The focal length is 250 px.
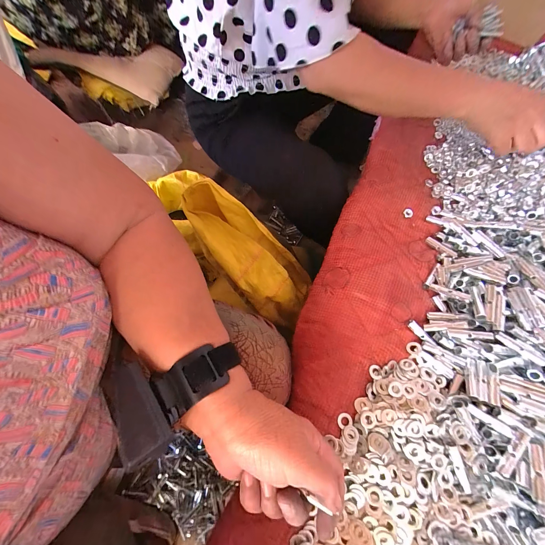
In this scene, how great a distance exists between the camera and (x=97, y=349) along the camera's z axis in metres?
0.215

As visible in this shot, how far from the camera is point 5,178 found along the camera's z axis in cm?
15.4

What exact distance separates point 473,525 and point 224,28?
2.291 feet

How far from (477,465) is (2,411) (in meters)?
0.392

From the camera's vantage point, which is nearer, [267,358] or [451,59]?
[267,358]

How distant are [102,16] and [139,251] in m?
0.768

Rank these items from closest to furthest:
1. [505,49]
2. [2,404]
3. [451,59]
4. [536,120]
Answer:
[2,404], [536,120], [451,59], [505,49]

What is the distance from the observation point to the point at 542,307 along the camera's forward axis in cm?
27.2

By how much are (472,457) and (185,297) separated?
0.314 m

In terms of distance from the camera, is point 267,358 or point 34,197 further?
point 267,358

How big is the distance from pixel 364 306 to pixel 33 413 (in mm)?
315

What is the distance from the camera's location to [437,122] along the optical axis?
0.438m

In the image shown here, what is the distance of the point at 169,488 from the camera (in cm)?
54.5

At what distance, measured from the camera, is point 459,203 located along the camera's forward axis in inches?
14.66

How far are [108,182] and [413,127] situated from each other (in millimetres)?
462

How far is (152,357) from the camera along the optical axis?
21.0cm

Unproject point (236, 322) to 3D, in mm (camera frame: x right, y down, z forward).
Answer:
(-39, 54, 273)

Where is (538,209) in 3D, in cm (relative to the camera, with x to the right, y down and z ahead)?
(35.1, -8.3, 33.0)

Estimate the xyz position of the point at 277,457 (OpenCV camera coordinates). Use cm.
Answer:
(0.4, 13.1, 17.8)

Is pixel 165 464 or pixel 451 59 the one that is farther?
pixel 165 464

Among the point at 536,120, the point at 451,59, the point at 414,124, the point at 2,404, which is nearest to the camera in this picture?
the point at 2,404

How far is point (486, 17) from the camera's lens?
45.9cm

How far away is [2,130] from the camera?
146 millimetres
